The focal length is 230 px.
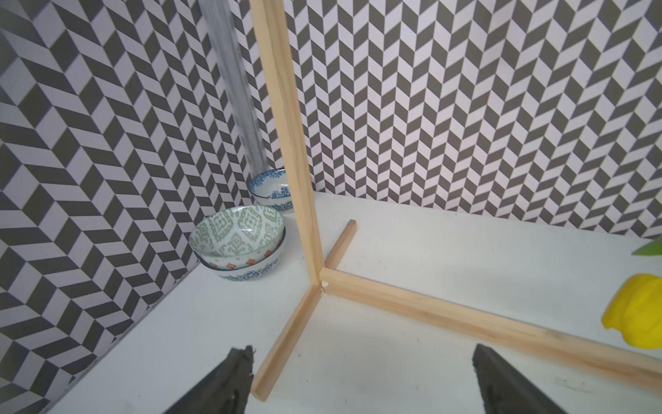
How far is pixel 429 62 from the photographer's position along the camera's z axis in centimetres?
37.0

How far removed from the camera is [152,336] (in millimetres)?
291

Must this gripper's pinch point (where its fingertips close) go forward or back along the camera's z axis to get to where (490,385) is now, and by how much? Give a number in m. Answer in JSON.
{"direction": "back", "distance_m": 0.019}

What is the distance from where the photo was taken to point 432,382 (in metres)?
0.245

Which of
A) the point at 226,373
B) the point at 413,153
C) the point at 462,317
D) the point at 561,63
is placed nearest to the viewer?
the point at 226,373

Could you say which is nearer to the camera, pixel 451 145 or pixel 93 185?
pixel 93 185

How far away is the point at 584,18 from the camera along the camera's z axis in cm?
29.6

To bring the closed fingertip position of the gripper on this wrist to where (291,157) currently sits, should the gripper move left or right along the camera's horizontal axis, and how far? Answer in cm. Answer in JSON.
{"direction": "left", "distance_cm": 5.6}

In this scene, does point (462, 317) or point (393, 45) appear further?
point (393, 45)

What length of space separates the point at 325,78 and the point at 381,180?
215mm

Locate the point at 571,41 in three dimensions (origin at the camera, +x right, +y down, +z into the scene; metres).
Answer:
(0.294, -0.229, 0.310)

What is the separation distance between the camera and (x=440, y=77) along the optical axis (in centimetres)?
37.5

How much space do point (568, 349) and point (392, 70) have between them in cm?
41.9

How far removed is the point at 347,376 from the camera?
25.1cm

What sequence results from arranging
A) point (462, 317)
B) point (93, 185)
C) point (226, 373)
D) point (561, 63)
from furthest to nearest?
point (561, 63), point (93, 185), point (462, 317), point (226, 373)

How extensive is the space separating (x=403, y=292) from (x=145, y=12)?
1.612ft

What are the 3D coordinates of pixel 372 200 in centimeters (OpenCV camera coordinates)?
(5.0, -4.4, 51.0)

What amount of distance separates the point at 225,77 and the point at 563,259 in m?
0.671

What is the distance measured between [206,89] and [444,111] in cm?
43.2

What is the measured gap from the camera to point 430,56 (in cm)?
36.5

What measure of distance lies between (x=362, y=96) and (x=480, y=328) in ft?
1.269

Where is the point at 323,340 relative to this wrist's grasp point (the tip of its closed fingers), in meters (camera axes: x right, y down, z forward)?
(-0.033, 0.083, 0.185)

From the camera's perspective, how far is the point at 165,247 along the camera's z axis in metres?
0.388

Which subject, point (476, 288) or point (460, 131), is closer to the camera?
point (476, 288)

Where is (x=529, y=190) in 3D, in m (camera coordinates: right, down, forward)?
(0.327, -0.055, 0.425)

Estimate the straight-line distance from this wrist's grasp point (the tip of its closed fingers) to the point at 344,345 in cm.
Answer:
20.0

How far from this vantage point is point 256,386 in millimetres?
233
